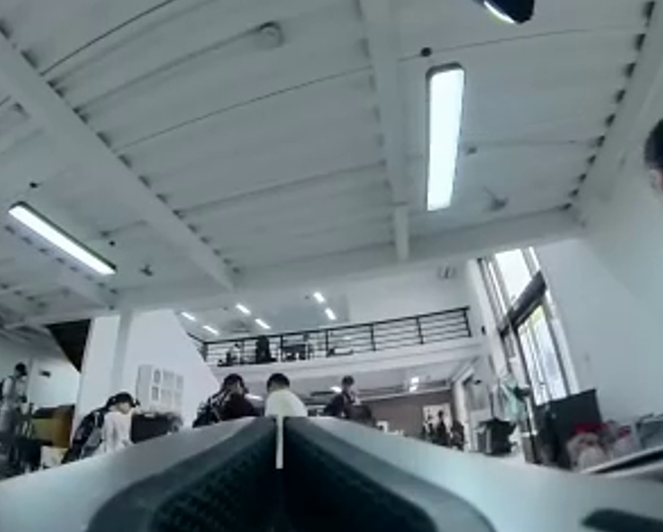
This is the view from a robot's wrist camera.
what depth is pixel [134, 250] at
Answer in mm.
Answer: approx. 3203 millimeters
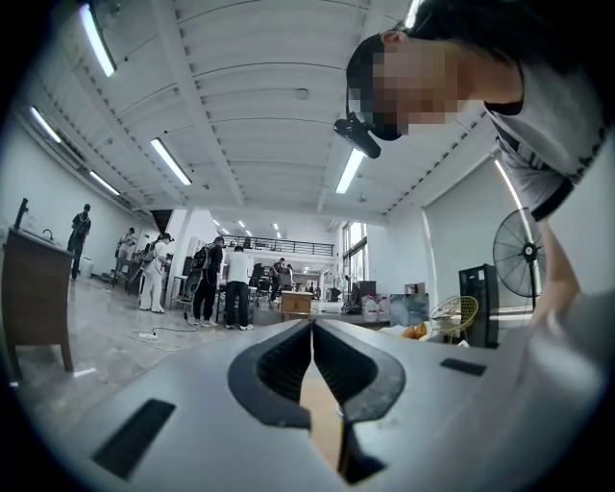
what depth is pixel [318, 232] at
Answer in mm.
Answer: approx. 6034 millimeters
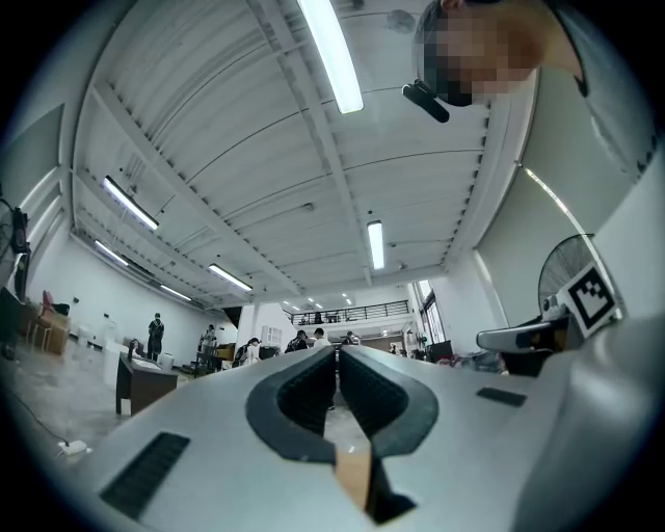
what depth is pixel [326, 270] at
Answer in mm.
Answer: approx. 3528 millimeters
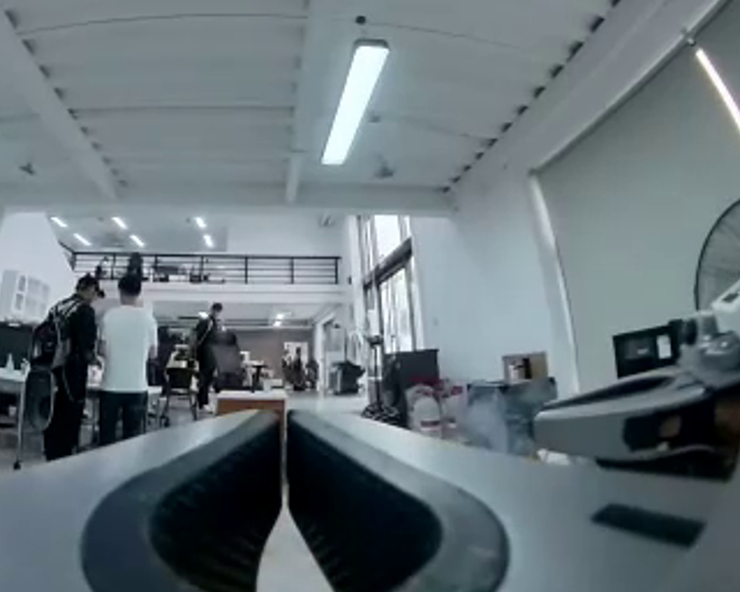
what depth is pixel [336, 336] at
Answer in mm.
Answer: approx. 6230 millimeters
